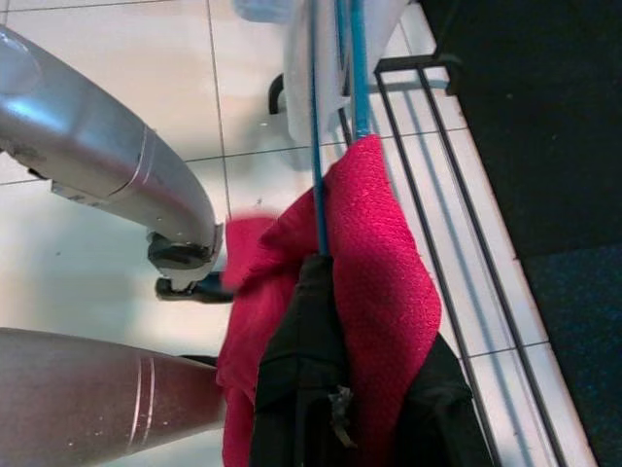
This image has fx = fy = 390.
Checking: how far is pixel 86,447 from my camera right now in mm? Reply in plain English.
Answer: Pixel 86,447 has a depth from the camera of 267 mm.
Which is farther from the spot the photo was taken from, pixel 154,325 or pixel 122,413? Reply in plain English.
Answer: Of the pair pixel 154,325 and pixel 122,413, the one farther out is pixel 154,325.
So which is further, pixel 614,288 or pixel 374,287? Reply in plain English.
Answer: Of pixel 614,288 and pixel 374,287, the one sitting further away is pixel 614,288.
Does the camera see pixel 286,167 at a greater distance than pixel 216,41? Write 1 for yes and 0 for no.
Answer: 0
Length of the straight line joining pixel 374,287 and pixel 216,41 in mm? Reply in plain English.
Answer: In the real scene, pixel 374,287 and pixel 216,41 are separated by 1155 mm, point to point.
